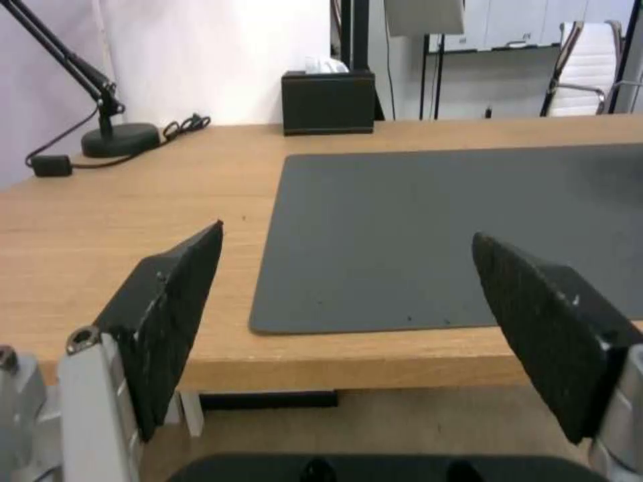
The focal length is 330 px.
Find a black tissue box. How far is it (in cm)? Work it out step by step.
Location: (320, 102)
Opposite edges: (282, 103), (374, 101)
Size in the image = √((374 - 282)² + (103 - 101)²) = 92 px
True size ≈ 19.8 cm
Distance = focal length × true size / size in the image = 330 × 19.8 / 92 = 71.0 cm
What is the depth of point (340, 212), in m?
0.404
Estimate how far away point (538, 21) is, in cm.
272.5
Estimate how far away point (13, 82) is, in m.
0.773
